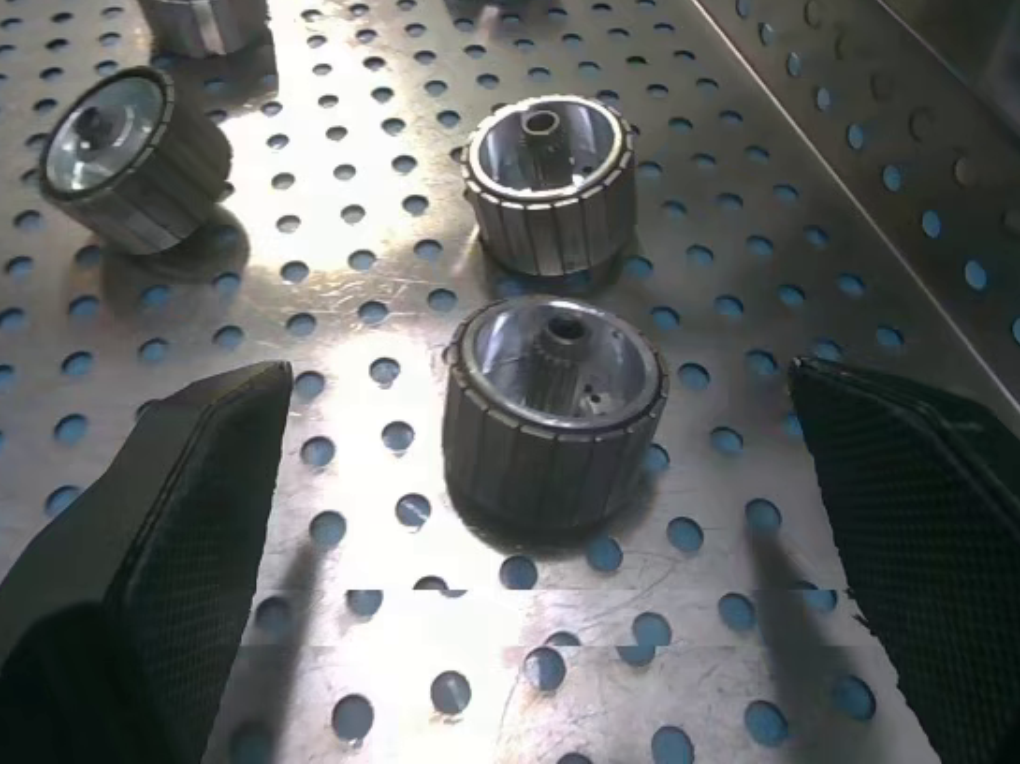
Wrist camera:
**Ignoring horizontal offset, is the metal roller at column 547, row 163 down or up from the perforated silvery steel tray at column 697, row 633 in the frame?**
Up.

**In this gripper camera view, is the metal roller at column 547, row 163 too wide to fit between fingers that open to 82 millimeters?**
No.

**Right or left: which way would the perforated silvery steel tray at column 697, row 633 need to move to be horizontally centred in the frame?**
Left.

**Is the metal roller at column 547, row 163 supposed to come closer to the camera or go farther from the camera to get to the perforated silvery steel tray at column 697, row 633?**
Closer.

